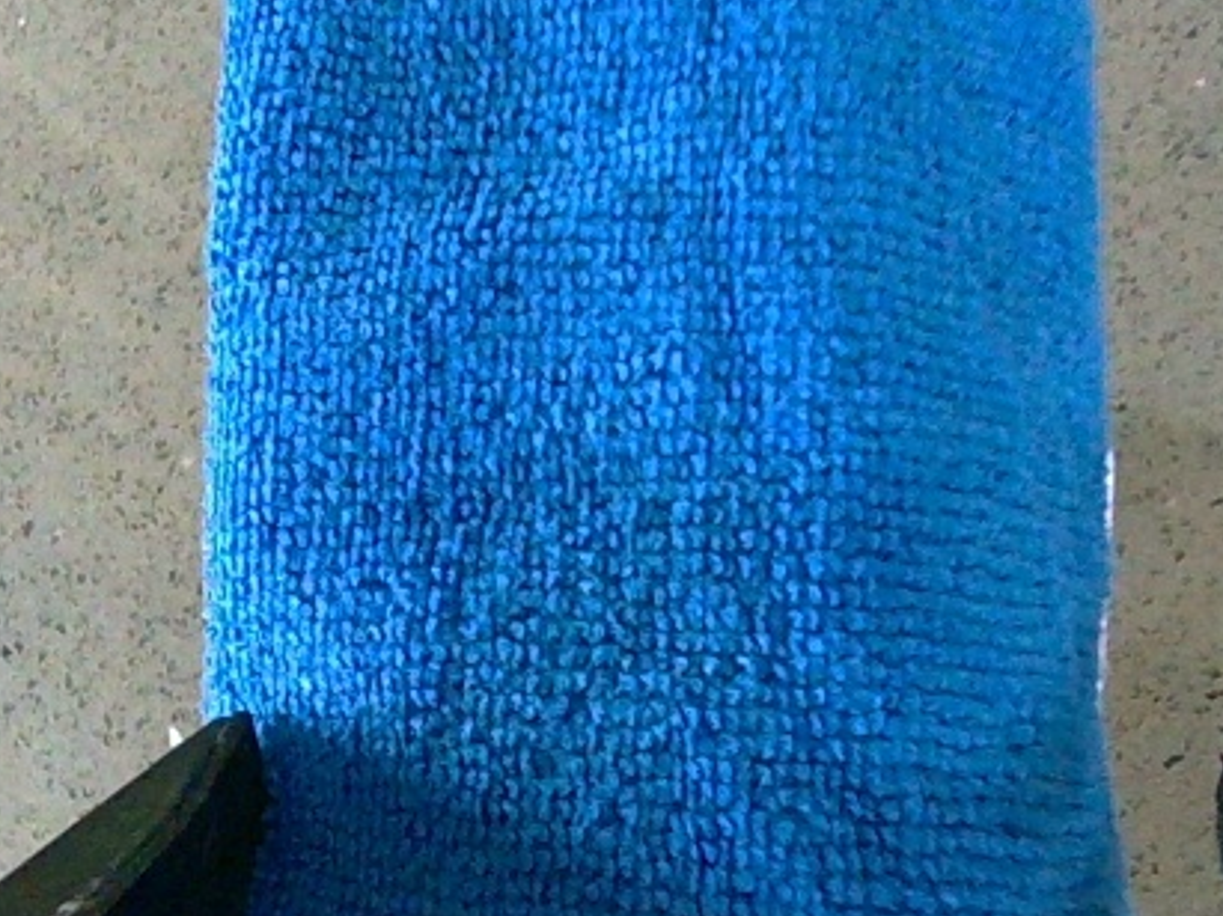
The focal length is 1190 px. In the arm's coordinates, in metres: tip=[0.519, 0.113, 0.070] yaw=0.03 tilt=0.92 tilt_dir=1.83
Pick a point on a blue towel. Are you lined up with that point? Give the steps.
Blue towel: at (650, 527)
Spot straight below the gripper: (721, 766)
Gap right in the picture ≈ -0.002 m
Gap up in the picture ≈ 0.016 m
Picture right, in the arm's axes = (cos(yaw), sin(yaw)) = (cos(0.03), sin(0.03)) = (1.000, 0.030)
Picture up, in the arm's axes = (-sin(yaw), cos(yaw)) = (-0.030, 1.000)
Move = gap right × picture right + gap up × picture up = -0.002 × (1.000, 0.030) + 0.016 × (-0.030, 1.000) = (-0.002, 0.016) m
Goal = tip + move = (0.519, 0.113) + (-0.002, 0.016) = (0.517, 0.129) m
Length of the move = √((-0.002)² + 0.016²) = 0.016 m
Lined up (within 0.02 m)? 0.016 < 0.02, so yes
